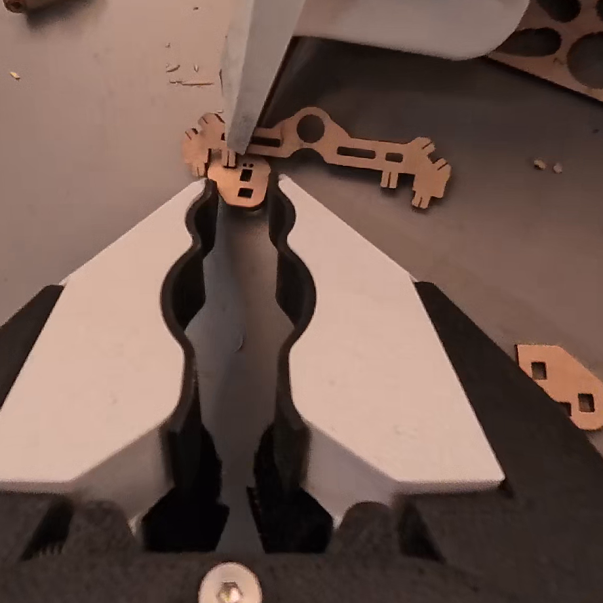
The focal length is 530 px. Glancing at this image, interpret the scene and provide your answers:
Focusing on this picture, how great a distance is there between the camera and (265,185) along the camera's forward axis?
15.1cm

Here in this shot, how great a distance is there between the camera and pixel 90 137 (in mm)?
163

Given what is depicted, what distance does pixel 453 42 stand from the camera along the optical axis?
0.114m

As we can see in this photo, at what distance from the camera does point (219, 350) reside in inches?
6.06

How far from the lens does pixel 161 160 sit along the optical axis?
0.160 metres
